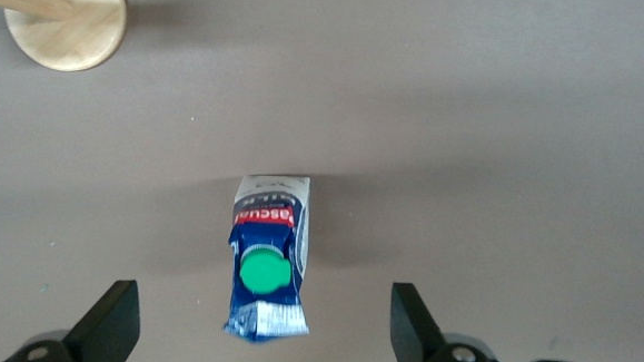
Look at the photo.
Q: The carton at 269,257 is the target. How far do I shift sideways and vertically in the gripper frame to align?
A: left by 0.5 centimeters, down by 2.9 centimeters
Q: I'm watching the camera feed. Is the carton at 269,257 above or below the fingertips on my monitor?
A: above
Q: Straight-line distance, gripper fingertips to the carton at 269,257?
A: roughly 14.1 centimeters
